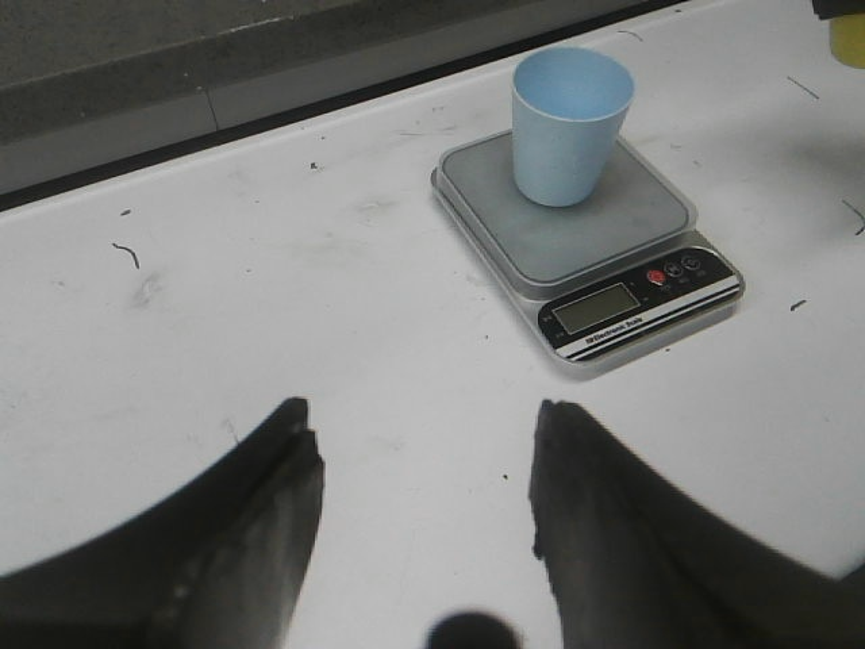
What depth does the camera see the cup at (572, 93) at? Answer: 443 millimetres
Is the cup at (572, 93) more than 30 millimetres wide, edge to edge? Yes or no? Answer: Yes
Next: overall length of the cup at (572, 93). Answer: 99 millimetres
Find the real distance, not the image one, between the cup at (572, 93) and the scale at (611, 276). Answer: 124 millimetres
